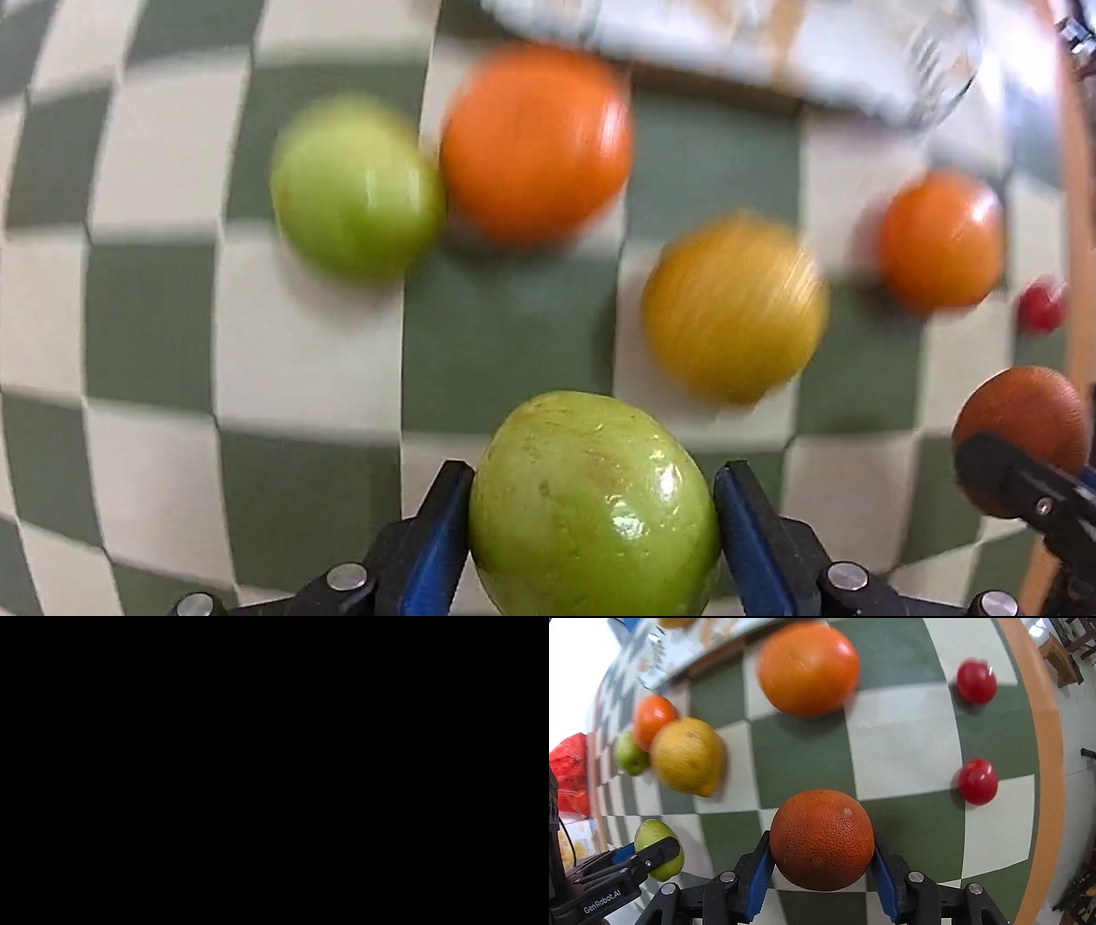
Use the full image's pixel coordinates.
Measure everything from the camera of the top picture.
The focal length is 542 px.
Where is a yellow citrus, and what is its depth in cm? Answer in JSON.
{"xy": [734, 309], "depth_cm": 15.3}
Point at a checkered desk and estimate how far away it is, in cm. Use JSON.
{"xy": [149, 349], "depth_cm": 16.2}
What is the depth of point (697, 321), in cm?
15.9
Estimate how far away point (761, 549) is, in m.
0.082
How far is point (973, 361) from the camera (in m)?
0.236
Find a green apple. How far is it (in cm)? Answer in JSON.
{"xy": [594, 529], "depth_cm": 8.8}
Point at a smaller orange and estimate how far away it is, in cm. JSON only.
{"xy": [941, 243], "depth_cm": 18.4}
